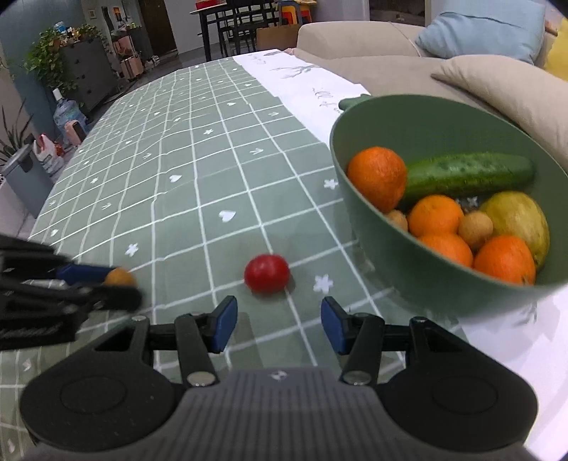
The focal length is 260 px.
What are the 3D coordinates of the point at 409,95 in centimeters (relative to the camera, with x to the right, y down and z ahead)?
(11.3, -12.4, 18.7)

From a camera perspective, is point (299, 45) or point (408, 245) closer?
point (408, 245)

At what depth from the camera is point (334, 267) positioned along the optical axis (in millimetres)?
186

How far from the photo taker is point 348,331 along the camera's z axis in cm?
9.2

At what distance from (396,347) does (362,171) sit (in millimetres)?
114

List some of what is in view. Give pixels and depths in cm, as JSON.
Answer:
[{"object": "dark table", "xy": [206, 35], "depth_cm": 227.8}, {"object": "green bowl", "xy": [440, 283], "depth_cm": 9.8}, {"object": "red tomato", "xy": [266, 273], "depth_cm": 16.6}]

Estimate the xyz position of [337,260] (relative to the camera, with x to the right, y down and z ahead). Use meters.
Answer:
(0.042, 0.015, 0.190)

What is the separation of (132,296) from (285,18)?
291.7 centimetres

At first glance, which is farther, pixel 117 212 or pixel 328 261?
pixel 117 212

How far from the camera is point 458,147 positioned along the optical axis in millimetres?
196

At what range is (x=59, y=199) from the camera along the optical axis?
12.92 inches

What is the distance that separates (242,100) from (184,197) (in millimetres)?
262

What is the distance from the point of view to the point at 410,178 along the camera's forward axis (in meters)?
0.181

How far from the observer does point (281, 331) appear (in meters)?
0.161

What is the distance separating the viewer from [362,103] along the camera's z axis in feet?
0.587

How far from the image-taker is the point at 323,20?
1.895 metres

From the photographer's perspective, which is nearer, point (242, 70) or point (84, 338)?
point (84, 338)

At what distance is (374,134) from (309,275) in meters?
0.123
